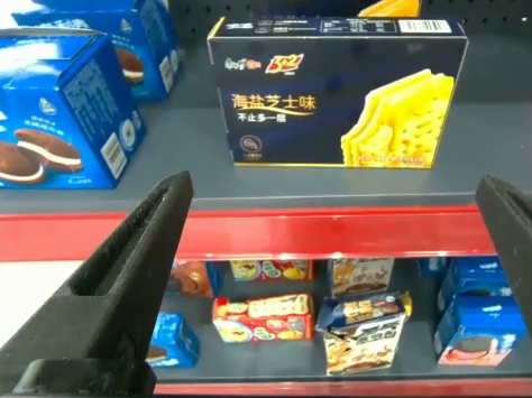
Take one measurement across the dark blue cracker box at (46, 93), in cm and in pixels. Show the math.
Actual size ≈ 11.8 cm
Opposite edges: (46, 29), (46, 187)
Size in the image = 187 - 29 = 158 px
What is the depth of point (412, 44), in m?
0.213
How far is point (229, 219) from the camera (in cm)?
26.9
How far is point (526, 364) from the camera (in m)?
0.560
